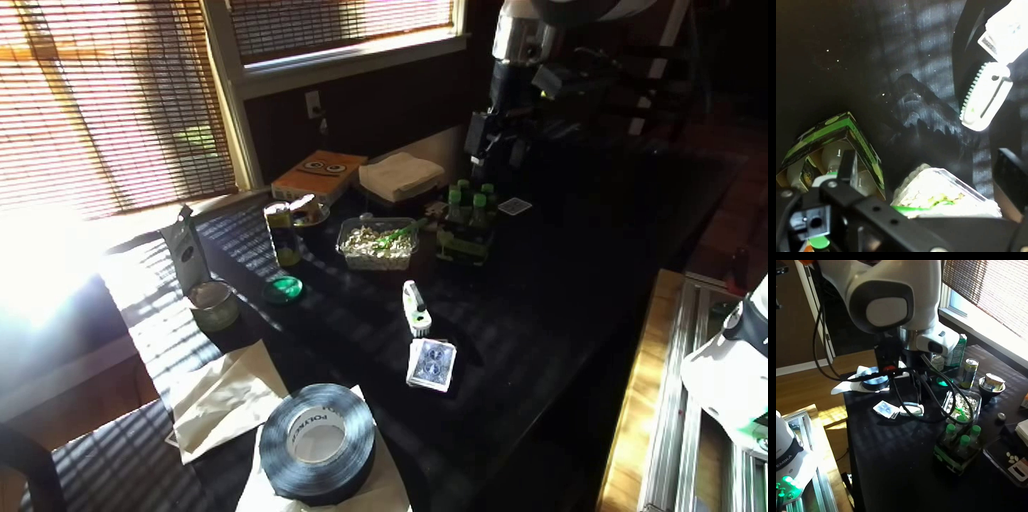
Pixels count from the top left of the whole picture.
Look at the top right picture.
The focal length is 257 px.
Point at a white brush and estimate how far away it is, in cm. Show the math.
Location: (987, 96)
Endpoints: (968, 128), (1002, 65)
Span in the image = √((1002 − 968)² + (128 − 65)²) = 72 px
True span ≈ 10.9 cm
Depth = focal length × true span / span in the image = 257 × 10.9 / 72 = 38.9 cm
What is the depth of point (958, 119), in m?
0.444
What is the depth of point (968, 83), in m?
0.420
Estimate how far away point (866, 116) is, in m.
0.433
